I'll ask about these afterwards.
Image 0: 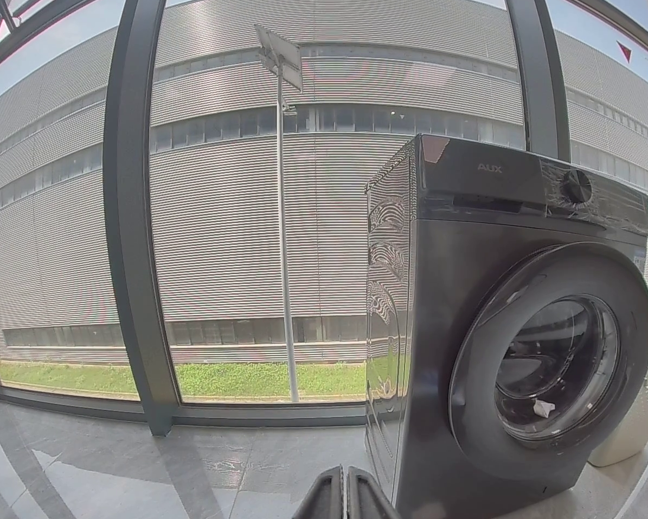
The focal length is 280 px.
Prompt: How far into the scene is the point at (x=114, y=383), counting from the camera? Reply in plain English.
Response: Relative to the camera, the point at (x=114, y=383) sits at a depth of 102.4cm.

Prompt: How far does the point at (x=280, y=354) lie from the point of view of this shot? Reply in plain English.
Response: The photo places the point at (x=280, y=354) at a depth of 99.5cm.

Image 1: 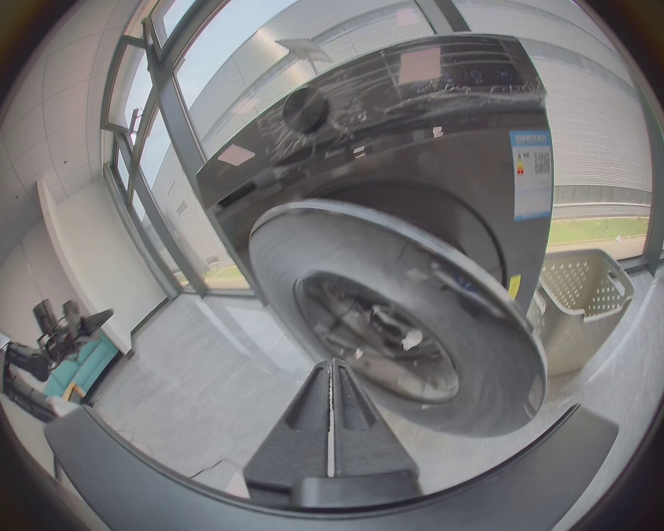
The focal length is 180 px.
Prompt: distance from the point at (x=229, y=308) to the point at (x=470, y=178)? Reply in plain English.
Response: The real-world distance between the point at (x=229, y=308) and the point at (x=470, y=178) is approximately 192.7cm.

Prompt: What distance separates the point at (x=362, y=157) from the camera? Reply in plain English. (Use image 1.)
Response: The camera's distance to the point at (x=362, y=157) comes out to 19.5cm.

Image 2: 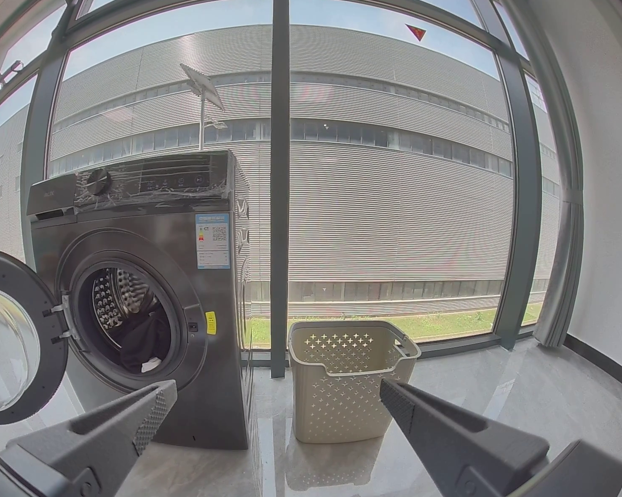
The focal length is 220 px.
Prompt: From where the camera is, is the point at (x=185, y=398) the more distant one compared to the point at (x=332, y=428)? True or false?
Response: False.

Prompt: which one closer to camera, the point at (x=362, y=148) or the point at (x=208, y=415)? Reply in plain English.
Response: Between the point at (x=362, y=148) and the point at (x=208, y=415), the one that comes first in depth is the point at (x=208, y=415).

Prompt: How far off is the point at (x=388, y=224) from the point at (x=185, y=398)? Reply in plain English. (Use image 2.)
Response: The segment joining the point at (x=185, y=398) and the point at (x=388, y=224) has a length of 100.2cm.

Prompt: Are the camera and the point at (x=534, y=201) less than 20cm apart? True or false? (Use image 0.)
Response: False.

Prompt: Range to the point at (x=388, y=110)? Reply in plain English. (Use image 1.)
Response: Seen from the camera, the point at (x=388, y=110) lies at a depth of 15.0cm.

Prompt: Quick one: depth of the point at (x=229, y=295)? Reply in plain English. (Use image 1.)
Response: In camera coordinates, the point at (x=229, y=295) has a depth of 186.6cm.

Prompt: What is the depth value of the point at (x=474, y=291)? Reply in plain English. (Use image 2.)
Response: The camera sees the point at (x=474, y=291) at a depth of 115.1cm.

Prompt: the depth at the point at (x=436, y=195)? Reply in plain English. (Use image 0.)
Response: The camera's distance to the point at (x=436, y=195) comes out to 37.5cm.

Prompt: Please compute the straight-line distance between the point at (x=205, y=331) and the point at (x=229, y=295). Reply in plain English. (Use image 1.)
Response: The distance separating the point at (x=205, y=331) and the point at (x=229, y=295) is roughly 52.7cm.

